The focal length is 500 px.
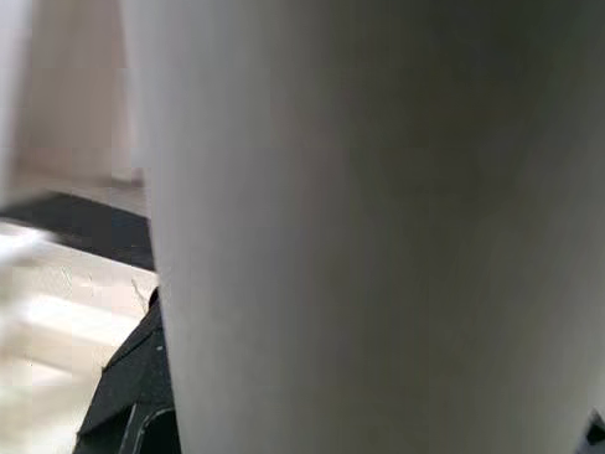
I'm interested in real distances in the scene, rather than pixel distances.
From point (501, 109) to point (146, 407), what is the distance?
54 mm

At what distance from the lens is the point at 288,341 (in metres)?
0.05

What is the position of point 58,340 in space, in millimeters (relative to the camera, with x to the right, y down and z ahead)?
(-207, 96, 418)

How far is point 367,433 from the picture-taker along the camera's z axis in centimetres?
5.3

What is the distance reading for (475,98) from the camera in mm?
42

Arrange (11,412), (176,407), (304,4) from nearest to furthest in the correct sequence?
(304,4), (176,407), (11,412)

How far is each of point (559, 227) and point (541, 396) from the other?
1.8 cm

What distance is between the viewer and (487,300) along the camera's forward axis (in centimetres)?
4.8

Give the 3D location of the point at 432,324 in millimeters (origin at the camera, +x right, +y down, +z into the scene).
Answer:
(12, 9, 49)

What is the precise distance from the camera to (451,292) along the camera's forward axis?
0.158 ft

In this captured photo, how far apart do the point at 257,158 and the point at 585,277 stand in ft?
0.11

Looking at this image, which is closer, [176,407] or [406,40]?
[406,40]

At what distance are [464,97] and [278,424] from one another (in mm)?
37

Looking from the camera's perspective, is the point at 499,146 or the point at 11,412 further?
the point at 11,412

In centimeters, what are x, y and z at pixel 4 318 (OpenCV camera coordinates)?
(-26.0, 8.0, 42.5)

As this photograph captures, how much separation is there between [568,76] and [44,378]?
428 millimetres

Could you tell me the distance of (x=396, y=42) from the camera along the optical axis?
4.1cm

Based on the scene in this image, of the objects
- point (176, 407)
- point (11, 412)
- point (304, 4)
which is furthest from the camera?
point (11, 412)

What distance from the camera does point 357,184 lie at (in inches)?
1.77

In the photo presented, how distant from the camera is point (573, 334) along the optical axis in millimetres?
52

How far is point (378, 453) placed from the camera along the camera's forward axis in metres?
0.05

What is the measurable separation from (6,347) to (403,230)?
0.43 metres
